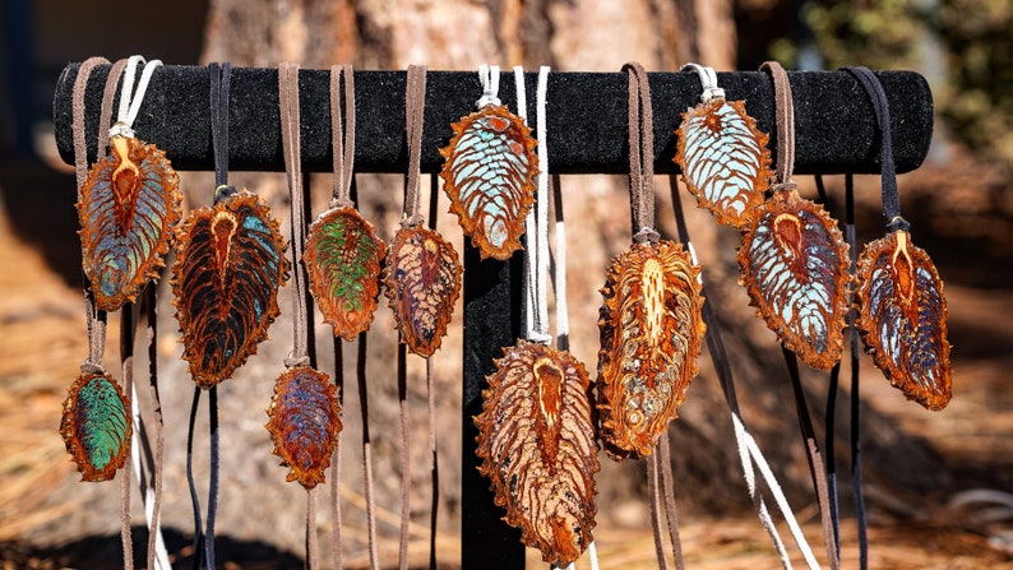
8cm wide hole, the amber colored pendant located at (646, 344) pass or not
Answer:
Yes.
